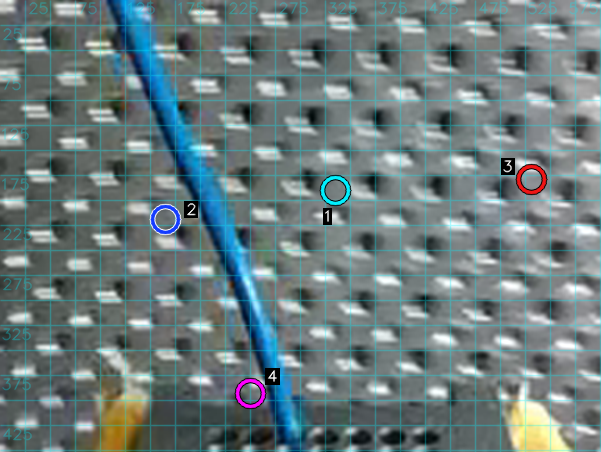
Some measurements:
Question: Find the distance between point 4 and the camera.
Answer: 35.1 centimetres

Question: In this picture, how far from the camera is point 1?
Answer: 33.3 centimetres

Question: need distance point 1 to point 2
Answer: 5.5 centimetres

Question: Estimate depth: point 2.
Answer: 33.9 centimetres

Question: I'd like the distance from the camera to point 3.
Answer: 32.9 centimetres

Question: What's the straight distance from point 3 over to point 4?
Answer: 11.4 centimetres

